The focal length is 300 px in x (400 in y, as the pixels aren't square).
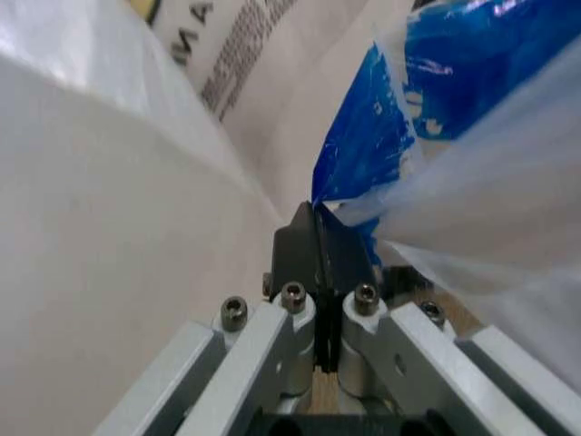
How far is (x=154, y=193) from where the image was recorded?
0.809ft

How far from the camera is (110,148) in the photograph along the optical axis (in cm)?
21.5

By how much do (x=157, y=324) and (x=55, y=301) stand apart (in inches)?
3.29

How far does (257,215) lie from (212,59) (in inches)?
5.28

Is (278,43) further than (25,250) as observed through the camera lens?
Yes

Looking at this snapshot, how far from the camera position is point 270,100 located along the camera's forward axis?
30.3 cm

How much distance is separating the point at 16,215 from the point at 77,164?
0.136ft

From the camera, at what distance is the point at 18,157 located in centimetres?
18.1

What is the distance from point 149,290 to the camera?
0.26m

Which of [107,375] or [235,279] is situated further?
[235,279]

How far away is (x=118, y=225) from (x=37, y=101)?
8.0 cm

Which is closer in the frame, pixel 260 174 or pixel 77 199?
pixel 77 199

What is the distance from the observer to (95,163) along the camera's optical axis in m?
0.21

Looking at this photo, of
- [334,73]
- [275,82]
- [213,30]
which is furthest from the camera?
[334,73]

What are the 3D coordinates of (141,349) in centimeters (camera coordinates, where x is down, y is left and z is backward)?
(8.8, 13.5, -27.0)

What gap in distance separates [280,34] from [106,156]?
0.554 ft

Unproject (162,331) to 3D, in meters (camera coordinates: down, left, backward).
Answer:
(0.079, 0.120, -0.283)

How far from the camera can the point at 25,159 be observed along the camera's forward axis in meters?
0.18

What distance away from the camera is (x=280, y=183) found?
349mm

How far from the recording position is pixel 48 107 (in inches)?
7.31

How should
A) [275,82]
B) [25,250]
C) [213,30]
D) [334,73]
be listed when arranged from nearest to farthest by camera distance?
1. [25,250]
2. [213,30]
3. [275,82]
4. [334,73]

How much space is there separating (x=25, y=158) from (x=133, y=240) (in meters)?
0.08

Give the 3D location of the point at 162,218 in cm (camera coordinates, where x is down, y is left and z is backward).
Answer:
(-0.3, 10.9, -25.7)
